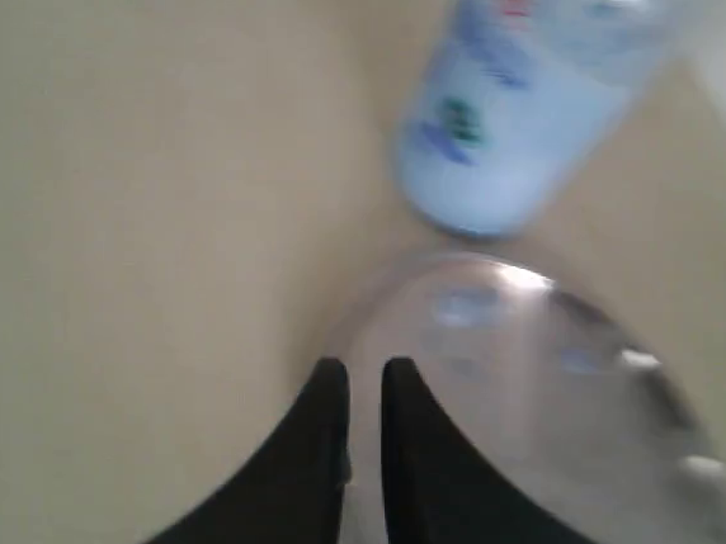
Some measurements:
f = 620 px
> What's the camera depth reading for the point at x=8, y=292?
roughly 29.4 centimeters
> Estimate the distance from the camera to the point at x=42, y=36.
roughly 35.7 centimeters
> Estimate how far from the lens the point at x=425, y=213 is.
roughly 36.8 centimeters
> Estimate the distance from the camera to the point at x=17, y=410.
roughly 27.4 centimeters
